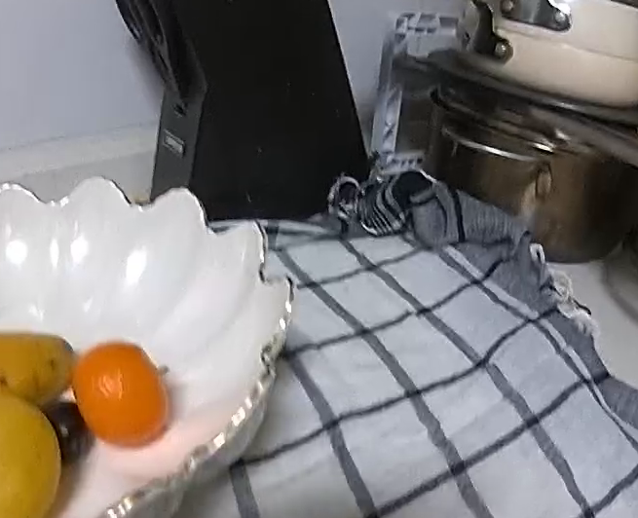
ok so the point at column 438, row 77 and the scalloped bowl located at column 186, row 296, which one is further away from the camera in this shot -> point at column 438, row 77
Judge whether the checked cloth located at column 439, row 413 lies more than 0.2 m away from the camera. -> Yes.
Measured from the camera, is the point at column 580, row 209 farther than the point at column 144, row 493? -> Yes.
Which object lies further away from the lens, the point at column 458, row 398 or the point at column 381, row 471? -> point at column 458, row 398
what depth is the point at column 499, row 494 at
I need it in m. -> 0.254
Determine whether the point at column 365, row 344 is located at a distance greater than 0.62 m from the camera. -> No.
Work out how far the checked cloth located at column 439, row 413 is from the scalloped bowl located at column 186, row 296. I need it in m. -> 0.152
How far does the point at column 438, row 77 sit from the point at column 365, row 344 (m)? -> 0.262
